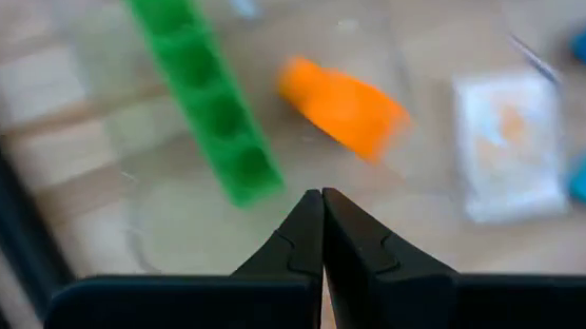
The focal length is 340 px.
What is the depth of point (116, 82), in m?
0.214
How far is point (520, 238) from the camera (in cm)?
25.0
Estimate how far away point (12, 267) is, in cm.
20.9
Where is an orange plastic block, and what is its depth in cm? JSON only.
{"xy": [345, 105], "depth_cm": 17.8}
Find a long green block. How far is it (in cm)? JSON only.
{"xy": [172, 22], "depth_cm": 18.0}
